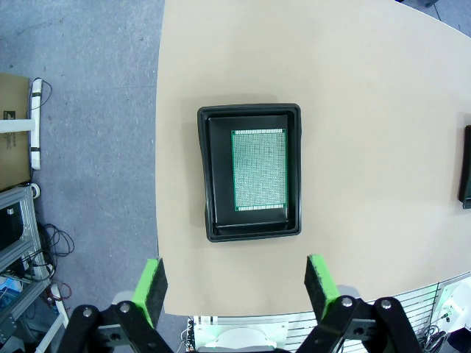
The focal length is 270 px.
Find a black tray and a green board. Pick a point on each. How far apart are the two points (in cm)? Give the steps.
Black tray: pixel (228, 223), depth ≈ 40.0 cm
Green board: pixel (259, 150), depth ≈ 38.1 cm
Gap in the image plane ≈ 11.9 cm
Depth gap = 40.0 − 38.1 = 1.9 cm
Total distance = √(gap in the image plane² + depth gap²) = √(11.9² + 1.9²) = 12.1 cm
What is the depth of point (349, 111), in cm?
38.3
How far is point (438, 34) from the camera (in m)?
0.36
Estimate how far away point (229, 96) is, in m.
0.37
